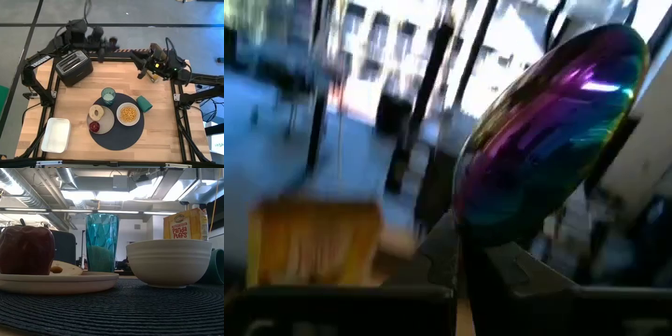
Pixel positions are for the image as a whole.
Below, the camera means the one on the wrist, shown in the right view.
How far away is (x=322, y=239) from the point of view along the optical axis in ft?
1.361

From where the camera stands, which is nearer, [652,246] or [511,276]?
[511,276]

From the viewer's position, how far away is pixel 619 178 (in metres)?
3.217

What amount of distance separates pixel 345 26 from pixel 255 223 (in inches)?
119.63

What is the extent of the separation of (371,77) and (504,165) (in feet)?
10.759

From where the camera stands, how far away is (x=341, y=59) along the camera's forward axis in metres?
3.039

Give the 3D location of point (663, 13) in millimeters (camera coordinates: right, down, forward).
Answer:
(1856, -1332, 2707)

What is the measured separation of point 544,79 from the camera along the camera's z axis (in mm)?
74

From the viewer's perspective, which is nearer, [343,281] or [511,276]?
[511,276]

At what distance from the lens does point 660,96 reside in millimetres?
2930

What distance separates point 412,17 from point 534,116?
3208mm

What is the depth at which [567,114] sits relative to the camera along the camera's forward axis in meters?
0.070

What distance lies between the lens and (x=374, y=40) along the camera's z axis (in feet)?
9.806

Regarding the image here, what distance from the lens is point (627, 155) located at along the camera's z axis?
313.7 centimetres

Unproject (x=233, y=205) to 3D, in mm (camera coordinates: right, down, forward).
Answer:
(-1431, 252, 1916)

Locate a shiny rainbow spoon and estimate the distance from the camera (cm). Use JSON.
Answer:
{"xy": [550, 131], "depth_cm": 7.1}
